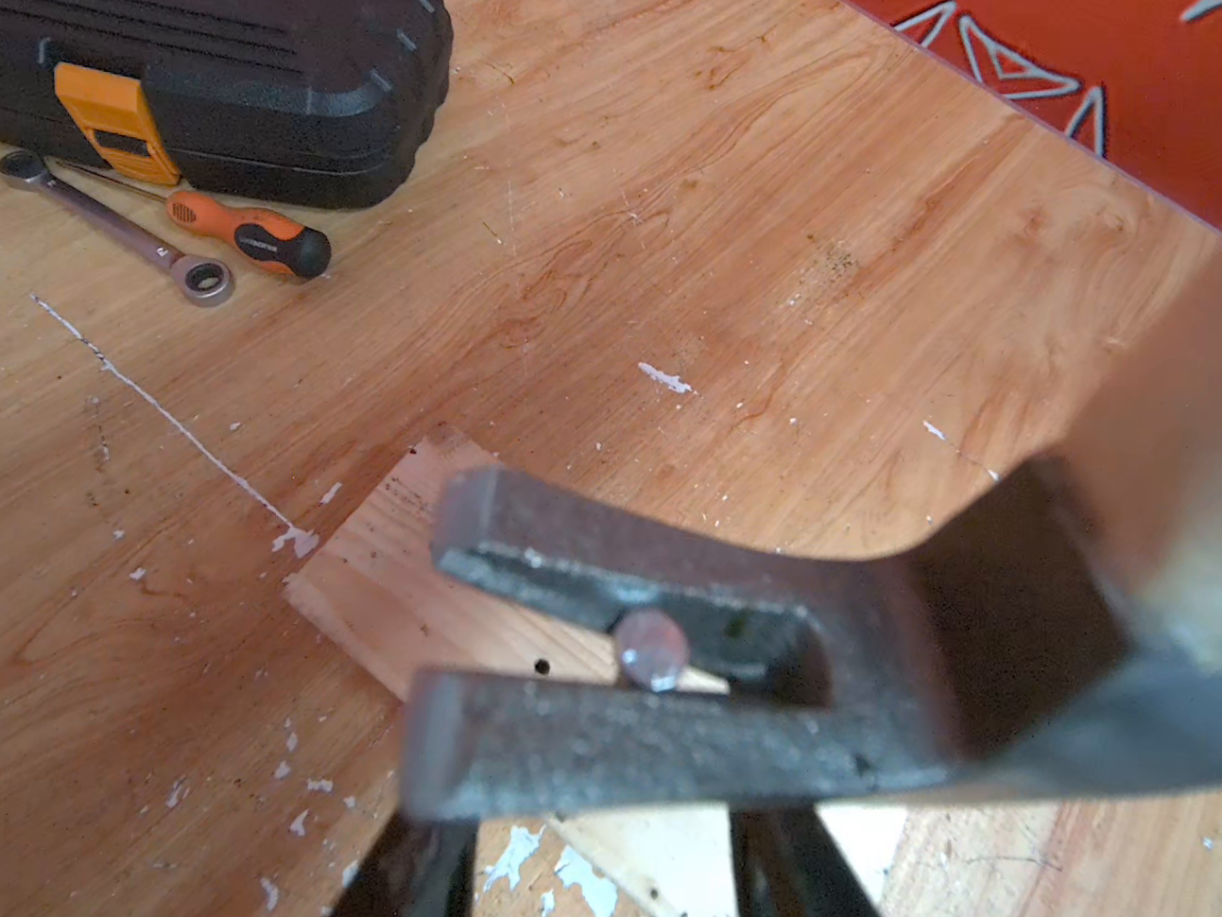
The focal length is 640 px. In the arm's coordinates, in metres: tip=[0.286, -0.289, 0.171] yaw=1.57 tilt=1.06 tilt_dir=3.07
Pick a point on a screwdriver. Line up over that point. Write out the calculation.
Screwdriver: pixel (250, 233)
Where the gripper would land: (546, 806)
Gap right in the picture ≈ -0.151 m
Gap up in the picture ≈ 0.212 m
Picture right, in the arm's axes = (cos(yaw), sin(yaw)) = (cos(1.57), sin(1.57)) = (0.001, 1.000)
Picture up, in the arm's axes = (-sin(yaw), cos(yaw)) = (-1.000, 0.001)
Move = gap right * picture right + gap up * picture up = -0.151 * (0.001, 1.000) + 0.212 * (-1.000, 0.001) = (-0.212, -0.151) m
Target = tip + move = (0.286, -0.289) + (-0.212, -0.151) = (0.074, -0.440) m
Distance to move = sqrt((-0.212)^2 + (-0.151)^2) = 0.260 m
Lined up before moving (within 0.02 m)? 0.260 >= 0.02, so no
